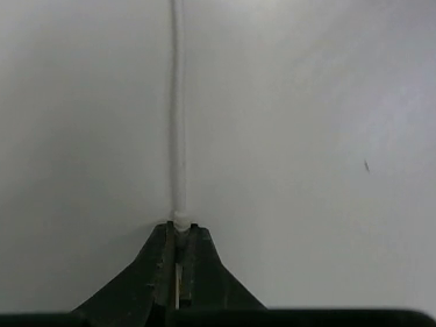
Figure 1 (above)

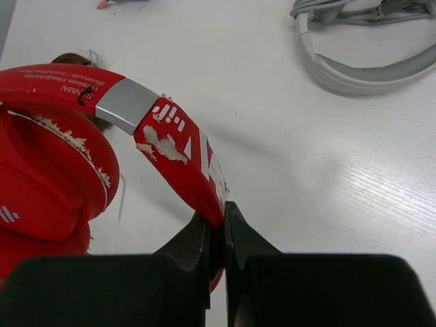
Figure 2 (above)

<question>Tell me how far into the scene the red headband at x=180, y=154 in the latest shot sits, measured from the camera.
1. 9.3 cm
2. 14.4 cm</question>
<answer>1</answer>
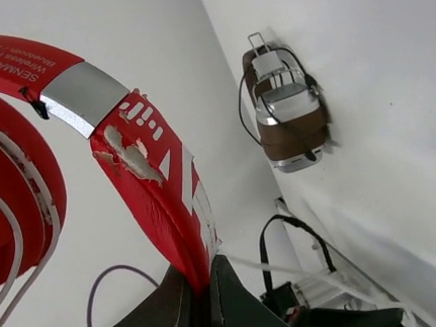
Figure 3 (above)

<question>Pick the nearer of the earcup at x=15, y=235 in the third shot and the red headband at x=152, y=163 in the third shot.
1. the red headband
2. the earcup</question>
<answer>1</answer>
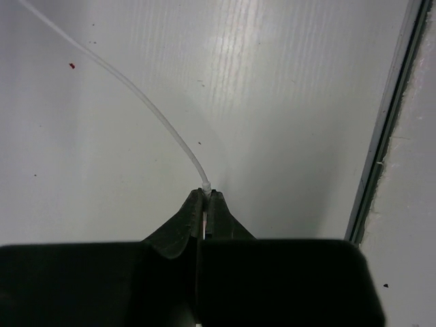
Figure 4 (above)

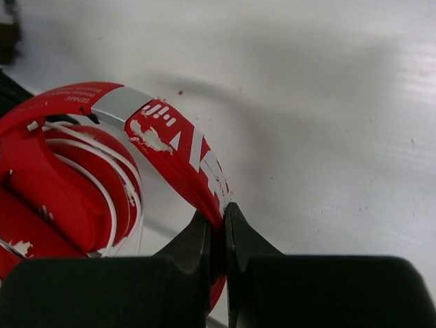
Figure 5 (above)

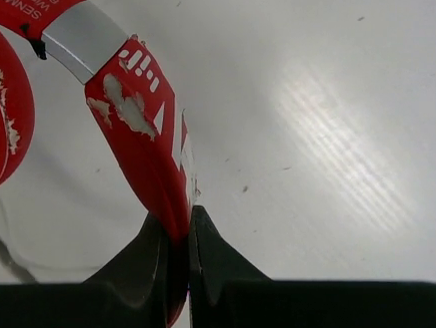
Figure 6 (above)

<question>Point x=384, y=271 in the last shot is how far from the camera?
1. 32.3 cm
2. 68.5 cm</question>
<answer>1</answer>
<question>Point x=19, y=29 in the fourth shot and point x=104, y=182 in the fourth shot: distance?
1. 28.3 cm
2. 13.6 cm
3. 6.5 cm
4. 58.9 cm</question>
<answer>2</answer>
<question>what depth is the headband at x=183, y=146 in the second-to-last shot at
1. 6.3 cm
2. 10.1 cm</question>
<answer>2</answer>
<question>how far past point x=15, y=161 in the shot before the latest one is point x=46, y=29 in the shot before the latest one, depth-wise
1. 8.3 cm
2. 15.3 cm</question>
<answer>2</answer>
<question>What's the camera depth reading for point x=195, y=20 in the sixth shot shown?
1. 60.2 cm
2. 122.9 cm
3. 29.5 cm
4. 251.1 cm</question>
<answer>3</answer>
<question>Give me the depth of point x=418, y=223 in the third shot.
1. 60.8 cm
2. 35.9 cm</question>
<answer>2</answer>
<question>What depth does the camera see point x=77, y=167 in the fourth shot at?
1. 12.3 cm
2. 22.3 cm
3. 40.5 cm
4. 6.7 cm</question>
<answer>2</answer>
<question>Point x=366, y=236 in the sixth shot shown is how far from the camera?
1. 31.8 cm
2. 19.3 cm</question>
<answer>1</answer>
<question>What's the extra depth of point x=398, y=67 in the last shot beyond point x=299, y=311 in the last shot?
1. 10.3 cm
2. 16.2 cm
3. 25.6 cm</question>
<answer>3</answer>
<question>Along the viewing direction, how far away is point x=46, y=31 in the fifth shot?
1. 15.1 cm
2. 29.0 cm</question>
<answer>2</answer>
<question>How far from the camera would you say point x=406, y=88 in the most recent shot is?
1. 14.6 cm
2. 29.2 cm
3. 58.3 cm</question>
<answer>2</answer>
